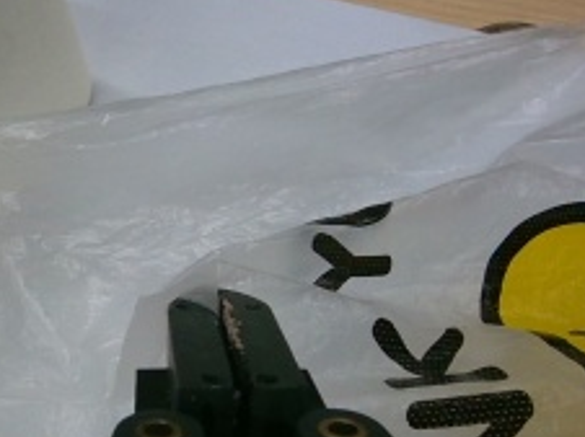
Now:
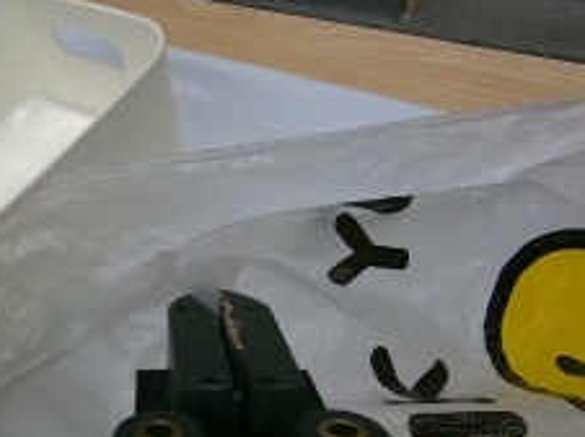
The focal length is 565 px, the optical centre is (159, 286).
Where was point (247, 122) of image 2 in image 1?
[168, 37]
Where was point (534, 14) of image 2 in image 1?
out of view
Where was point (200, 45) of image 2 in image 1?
out of view
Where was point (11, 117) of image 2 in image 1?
out of view
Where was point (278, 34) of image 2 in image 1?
out of view
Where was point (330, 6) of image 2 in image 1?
out of view
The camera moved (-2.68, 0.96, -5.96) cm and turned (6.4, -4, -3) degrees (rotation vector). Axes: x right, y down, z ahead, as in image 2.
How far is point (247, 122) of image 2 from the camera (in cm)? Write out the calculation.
In image 1: (168, 37)
Lens distortion: small
Without the rotation = (168, 37) rotated by (-6.4, 4, 3) degrees = (217, 110)
Parallax in x = 217 - 247 = -30 px
Pixels from centre = 217 - 159 = 58 px
Depth = (focal length × move right - pixels from centre × move ahead) / parallax = (565 × (-2.68) - 58 × (-5.96)) / (-30) = (-1514.2 - (-345.68)) / (-30) = -1168.52 / (-30) = 39.0 cm
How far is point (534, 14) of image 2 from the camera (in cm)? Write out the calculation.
In image 1: out of view, so can't triangulate
Depth by eye ≈ 126.0 cm
